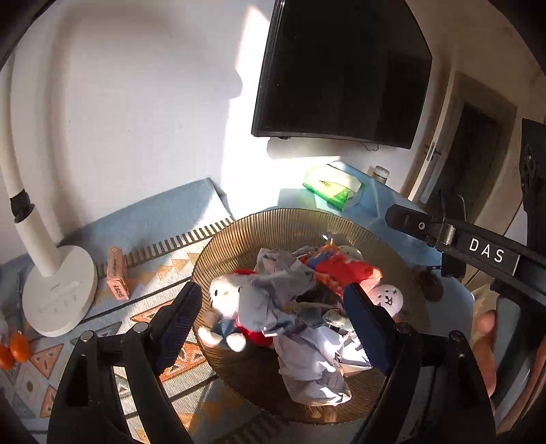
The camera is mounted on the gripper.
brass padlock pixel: No brass padlock in view
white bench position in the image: White bench not found
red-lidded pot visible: No
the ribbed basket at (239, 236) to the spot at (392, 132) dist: 66 cm
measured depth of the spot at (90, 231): 26 cm
